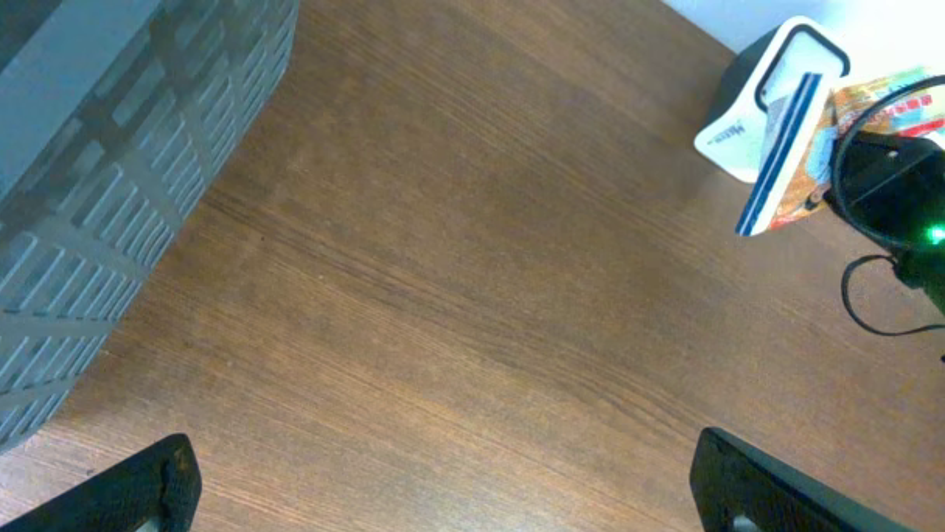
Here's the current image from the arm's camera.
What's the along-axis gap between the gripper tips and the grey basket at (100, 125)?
9.6 centimeters
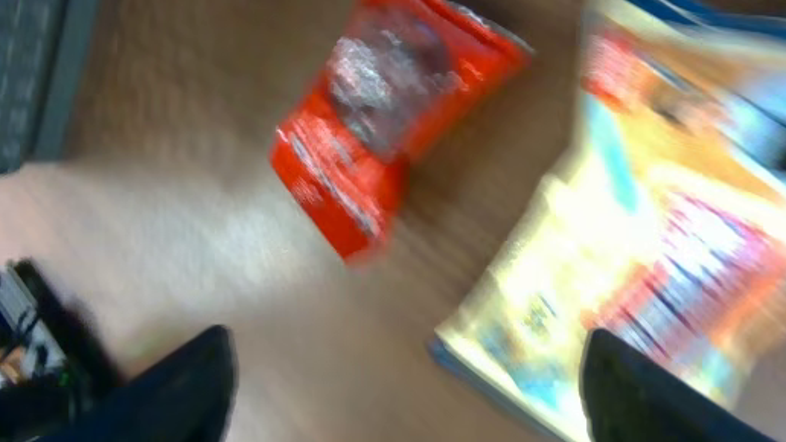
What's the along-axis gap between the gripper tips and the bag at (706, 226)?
9.6 centimeters
